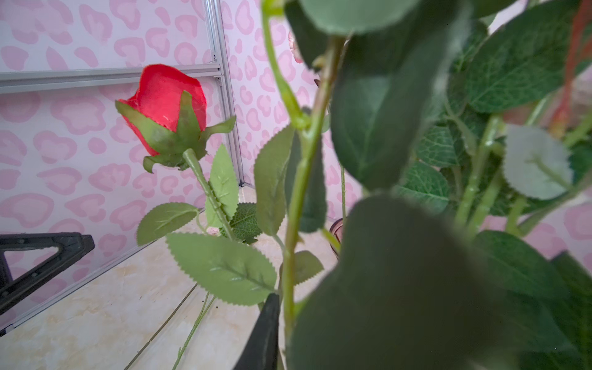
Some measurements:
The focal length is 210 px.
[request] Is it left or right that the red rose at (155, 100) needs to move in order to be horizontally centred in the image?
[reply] Right.
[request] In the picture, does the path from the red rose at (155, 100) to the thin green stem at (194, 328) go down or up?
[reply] Down.
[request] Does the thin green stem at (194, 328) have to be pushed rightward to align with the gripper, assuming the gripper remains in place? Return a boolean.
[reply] True
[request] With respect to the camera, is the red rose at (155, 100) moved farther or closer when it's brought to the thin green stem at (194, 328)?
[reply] Farther.
